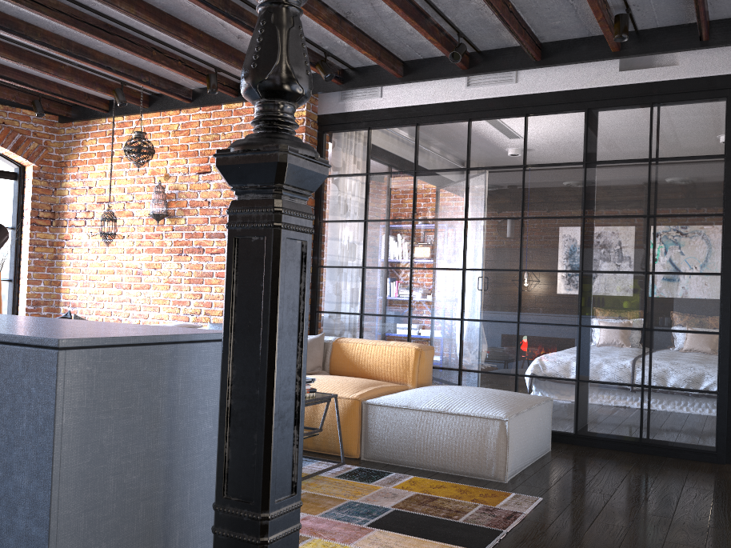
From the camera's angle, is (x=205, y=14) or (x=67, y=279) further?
(x=67, y=279)

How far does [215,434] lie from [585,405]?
3541 mm

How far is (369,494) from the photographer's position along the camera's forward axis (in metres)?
3.37

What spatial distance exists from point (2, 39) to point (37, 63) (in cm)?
32

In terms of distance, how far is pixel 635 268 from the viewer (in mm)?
4720

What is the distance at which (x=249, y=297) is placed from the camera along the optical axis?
5.18 feet

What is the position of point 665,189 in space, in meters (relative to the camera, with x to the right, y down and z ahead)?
(1.97, -0.56, 4.66)

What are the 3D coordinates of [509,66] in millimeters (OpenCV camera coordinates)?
(1001, -1437, 4937)

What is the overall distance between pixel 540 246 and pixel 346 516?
2.69 meters

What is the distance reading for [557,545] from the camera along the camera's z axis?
9.18 ft

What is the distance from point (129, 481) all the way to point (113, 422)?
0.50ft

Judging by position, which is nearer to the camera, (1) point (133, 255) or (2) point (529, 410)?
(2) point (529, 410)

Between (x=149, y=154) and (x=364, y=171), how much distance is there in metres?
1.99

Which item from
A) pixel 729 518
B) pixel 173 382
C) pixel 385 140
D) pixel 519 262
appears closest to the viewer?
pixel 173 382

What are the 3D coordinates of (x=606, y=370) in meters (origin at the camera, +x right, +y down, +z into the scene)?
(1.63, 0.65, 4.77)

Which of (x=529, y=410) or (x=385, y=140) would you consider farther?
(x=385, y=140)

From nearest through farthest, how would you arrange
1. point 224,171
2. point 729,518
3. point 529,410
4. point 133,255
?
point 224,171 → point 729,518 → point 529,410 → point 133,255

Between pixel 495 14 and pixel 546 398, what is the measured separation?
2.37 m

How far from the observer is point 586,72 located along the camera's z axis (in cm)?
490

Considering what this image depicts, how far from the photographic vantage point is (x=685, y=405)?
4.54 metres

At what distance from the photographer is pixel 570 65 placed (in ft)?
16.3

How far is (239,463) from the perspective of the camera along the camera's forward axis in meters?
1.57

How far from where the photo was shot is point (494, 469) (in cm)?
375
